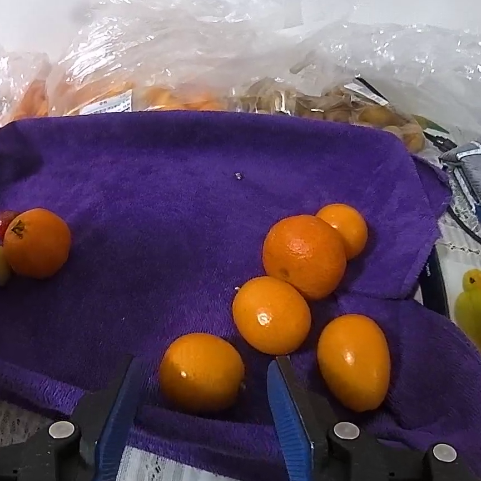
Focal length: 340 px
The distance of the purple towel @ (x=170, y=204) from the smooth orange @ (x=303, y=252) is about 10.5cm.
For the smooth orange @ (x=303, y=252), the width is 4.0cm.
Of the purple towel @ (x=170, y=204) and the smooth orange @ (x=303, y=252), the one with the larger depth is the purple towel.
